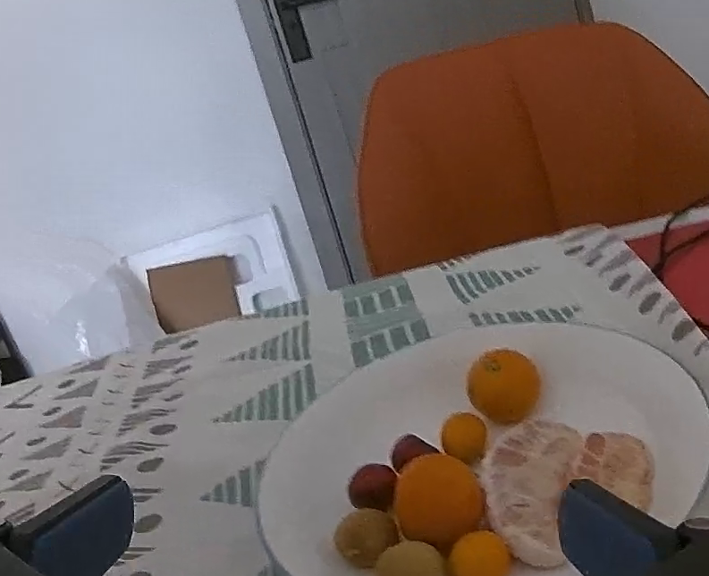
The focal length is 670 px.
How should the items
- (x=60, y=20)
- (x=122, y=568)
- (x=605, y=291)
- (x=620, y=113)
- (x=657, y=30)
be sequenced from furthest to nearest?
(x=60, y=20) > (x=657, y=30) > (x=620, y=113) > (x=605, y=291) > (x=122, y=568)

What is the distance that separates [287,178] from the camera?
1738 mm

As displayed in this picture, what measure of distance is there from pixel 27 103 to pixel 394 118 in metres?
1.323

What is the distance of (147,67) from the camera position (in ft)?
5.313

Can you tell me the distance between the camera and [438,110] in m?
0.775

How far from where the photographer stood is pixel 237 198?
1753 millimetres

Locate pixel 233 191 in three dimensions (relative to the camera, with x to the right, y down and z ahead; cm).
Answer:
(-32.0, -25.7, 174.8)

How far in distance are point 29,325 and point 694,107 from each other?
184.2cm

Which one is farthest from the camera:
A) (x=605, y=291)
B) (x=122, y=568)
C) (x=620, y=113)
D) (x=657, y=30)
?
(x=657, y=30)

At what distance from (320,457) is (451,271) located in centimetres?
26.4

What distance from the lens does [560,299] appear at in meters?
0.452

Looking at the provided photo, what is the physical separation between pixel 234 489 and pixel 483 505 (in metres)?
0.153

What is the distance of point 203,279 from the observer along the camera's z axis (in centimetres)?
177.7

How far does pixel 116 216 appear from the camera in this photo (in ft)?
5.782

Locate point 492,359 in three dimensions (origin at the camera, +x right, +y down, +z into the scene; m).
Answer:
(0.070, 0.036, 0.333)

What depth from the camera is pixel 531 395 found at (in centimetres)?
32.9

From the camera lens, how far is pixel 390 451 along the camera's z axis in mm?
336

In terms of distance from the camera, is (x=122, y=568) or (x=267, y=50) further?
(x=267, y=50)

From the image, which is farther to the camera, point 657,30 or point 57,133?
point 57,133

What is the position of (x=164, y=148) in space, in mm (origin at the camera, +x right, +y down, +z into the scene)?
(-503, -373, 1701)

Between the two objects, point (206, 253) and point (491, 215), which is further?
point (206, 253)

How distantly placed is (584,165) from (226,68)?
3.684 feet

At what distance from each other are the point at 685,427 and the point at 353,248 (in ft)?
5.125
